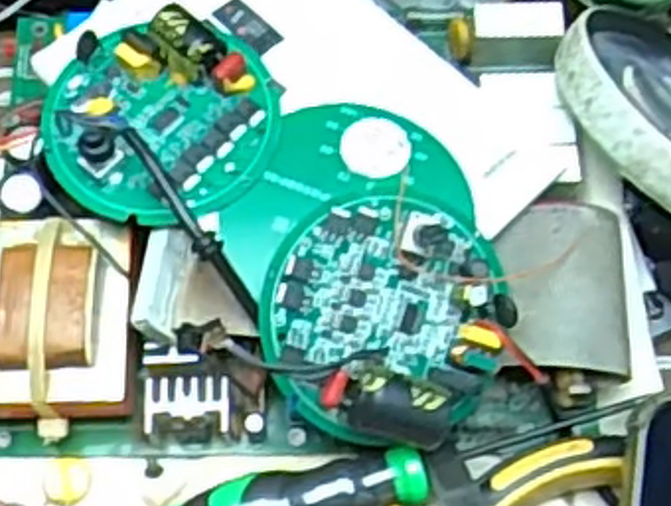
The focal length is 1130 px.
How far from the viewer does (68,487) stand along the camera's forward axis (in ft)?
1.113

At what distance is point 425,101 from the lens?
0.356 metres

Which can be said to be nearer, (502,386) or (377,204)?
(377,204)

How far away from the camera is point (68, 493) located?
1.112ft

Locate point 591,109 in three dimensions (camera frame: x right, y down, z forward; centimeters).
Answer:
(7.6, -4.3, 34.0)

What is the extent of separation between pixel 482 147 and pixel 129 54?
0.111 meters

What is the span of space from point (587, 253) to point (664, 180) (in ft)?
0.099

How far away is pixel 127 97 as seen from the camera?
0.343 m

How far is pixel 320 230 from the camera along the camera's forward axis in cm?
31.7

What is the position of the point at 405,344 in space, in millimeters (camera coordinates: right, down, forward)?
(20, 26, 324)

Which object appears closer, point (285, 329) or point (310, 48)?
point (285, 329)

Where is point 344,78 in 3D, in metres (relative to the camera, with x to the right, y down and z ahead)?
(0.003, -0.055, 0.356)

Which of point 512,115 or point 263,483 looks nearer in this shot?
point 263,483

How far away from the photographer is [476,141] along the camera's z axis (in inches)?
13.71

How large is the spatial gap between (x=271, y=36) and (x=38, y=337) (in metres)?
0.120

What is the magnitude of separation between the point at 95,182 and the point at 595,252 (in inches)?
5.86

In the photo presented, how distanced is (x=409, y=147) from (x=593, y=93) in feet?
0.186

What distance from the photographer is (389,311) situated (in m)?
0.322

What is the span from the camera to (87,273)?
327 mm

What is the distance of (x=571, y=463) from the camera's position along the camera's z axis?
0.323m

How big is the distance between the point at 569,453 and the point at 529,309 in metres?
0.042
